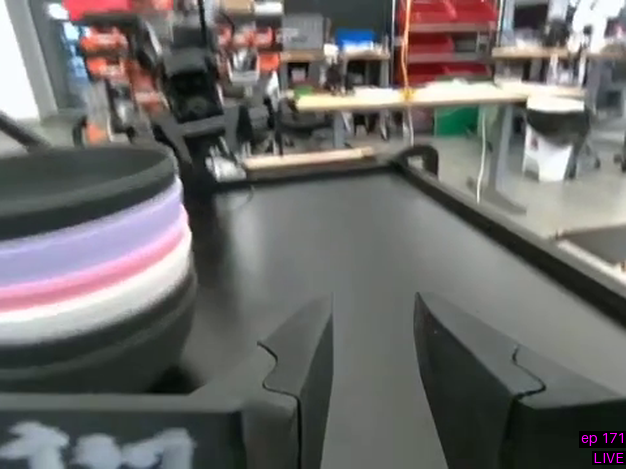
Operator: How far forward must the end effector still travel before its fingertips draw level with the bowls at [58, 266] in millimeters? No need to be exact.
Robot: Approx. 85 mm.
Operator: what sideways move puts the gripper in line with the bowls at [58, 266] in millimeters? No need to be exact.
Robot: Left by 142 mm.
